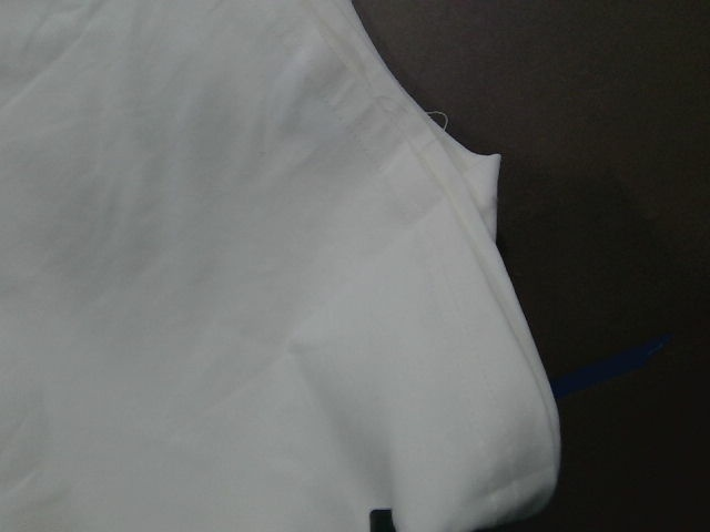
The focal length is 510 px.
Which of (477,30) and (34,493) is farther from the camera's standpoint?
(34,493)

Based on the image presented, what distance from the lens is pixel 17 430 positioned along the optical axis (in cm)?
30.0

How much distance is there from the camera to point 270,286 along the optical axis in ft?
0.882

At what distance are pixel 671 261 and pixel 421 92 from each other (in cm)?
14.4

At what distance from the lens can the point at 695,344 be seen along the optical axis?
239 mm

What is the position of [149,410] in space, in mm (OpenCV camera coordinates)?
(-113, 80, 280)

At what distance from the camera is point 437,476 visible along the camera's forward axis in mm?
194

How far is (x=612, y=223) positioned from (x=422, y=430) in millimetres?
134

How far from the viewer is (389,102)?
0.844ft

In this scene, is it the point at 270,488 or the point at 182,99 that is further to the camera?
the point at 182,99

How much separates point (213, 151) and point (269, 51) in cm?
6.0

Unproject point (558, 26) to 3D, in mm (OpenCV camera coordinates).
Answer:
(96, -113, 243)

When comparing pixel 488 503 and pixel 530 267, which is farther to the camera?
pixel 530 267

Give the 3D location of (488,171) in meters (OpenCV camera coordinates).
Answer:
(0.063, -0.045, 0.245)

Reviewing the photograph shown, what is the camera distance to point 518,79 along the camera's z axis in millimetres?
248

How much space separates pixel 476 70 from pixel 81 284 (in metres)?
0.246

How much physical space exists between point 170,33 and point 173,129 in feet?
0.169

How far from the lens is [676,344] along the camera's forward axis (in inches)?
9.49

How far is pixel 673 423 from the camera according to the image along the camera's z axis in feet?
0.800

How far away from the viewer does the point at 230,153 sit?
27.4 cm

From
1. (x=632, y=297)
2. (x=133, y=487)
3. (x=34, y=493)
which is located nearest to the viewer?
(x=632, y=297)

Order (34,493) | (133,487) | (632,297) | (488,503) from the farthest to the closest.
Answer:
(34,493) → (133,487) → (632,297) → (488,503)

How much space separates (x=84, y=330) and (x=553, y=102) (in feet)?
0.918
